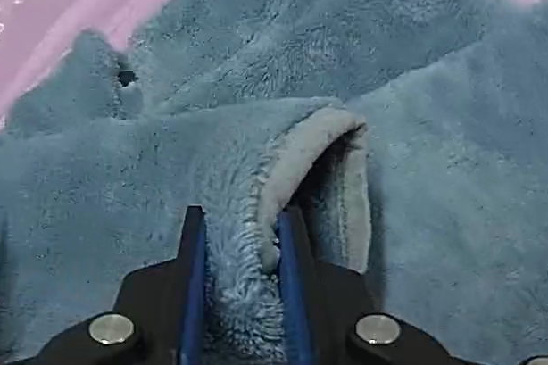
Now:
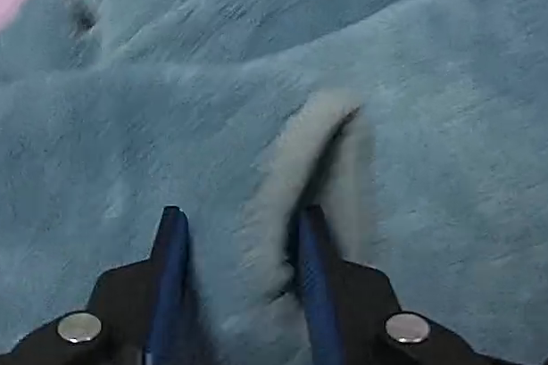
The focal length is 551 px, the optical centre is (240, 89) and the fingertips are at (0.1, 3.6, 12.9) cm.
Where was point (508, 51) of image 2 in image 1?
[495, 113]
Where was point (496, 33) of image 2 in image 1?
[486, 98]
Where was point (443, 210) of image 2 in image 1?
[438, 243]
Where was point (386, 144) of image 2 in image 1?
[394, 190]
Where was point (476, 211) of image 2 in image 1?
[465, 244]
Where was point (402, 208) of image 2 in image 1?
[404, 242]
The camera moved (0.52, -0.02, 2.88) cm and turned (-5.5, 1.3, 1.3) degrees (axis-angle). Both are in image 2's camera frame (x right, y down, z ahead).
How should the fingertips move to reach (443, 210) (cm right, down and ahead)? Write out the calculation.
In image 1: (438, 243)
Lens distortion: too large to triangulate
Depth by eye ≈ 11.7 cm
Right of the camera ≈ 4.6 cm
Down from the camera ≈ 2.7 cm
Offset = (right, down, depth) - fingertips = (4.6, 2.7, 11.7) - (0.1, 3.6, 12.9) = (4.5, -0.9, -1.2) cm
If I closed now, would that point be between the fingertips? maybe
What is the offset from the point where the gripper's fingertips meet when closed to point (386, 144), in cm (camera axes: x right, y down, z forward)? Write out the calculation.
In image 1: (394, 190)
Lens distortion: too large to triangulate
Depth by eye ≈ 13.3 cm
Right of the camera = (x - centre x) * depth / focal length = (386 - 240) * 13.3 / 551 = 3.5 cm
Down from the camera = (y - centre y) * depth / focal length = (144 - 89) * 13.3 / 551 = 1.3 cm
Offset = (right, down, depth) - fingertips = (3.5, 1.3, 13.3) - (0.1, 3.6, 12.9) = (3.4, -2.3, 0.4) cm
If I closed now, would that point be between the fingertips? no
